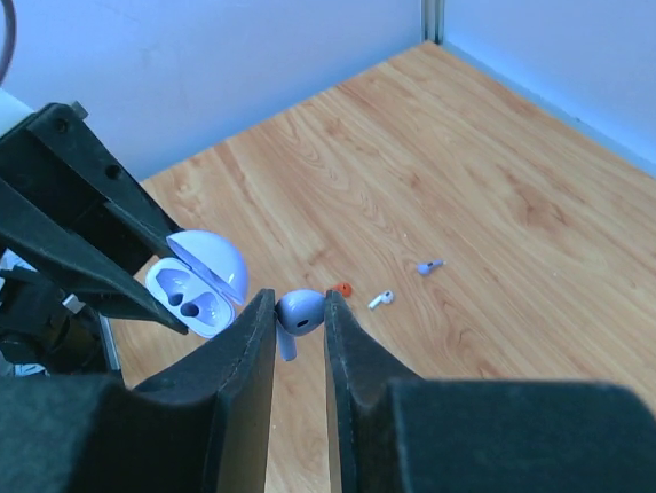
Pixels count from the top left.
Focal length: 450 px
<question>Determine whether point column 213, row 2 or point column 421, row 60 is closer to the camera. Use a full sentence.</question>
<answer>Between point column 213, row 2 and point column 421, row 60, the lens is nearest to point column 213, row 2.</answer>
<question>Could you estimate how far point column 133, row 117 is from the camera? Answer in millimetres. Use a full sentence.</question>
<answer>Relative to the camera, point column 133, row 117 sits at a depth of 709 mm.</answer>
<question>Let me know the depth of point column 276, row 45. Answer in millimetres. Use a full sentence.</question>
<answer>The distance between the lens and point column 276, row 45 is 746 mm.</answer>
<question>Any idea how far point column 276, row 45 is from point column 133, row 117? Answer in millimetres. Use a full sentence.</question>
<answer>From point column 276, row 45 to point column 133, row 117 it is 265 mm.</answer>
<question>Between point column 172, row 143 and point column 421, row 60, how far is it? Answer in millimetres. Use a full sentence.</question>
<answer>distance from point column 421, row 60 to point column 172, row 143 is roughly 480 mm</answer>
